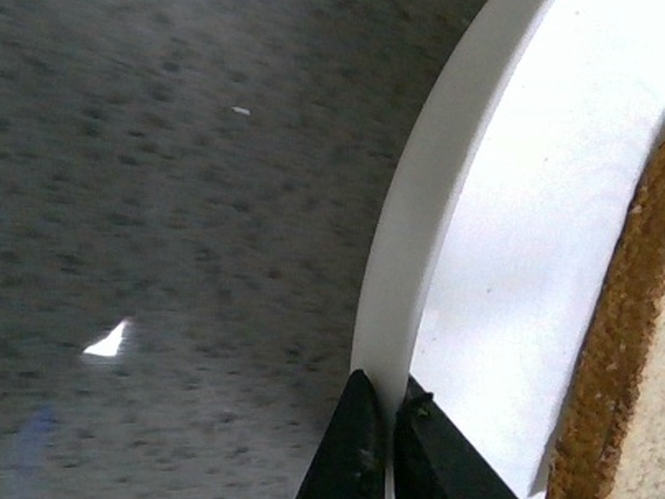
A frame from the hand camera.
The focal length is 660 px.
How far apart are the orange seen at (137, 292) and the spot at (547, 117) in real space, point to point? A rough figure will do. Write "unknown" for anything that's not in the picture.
unknown
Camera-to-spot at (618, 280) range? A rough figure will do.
168 millimetres
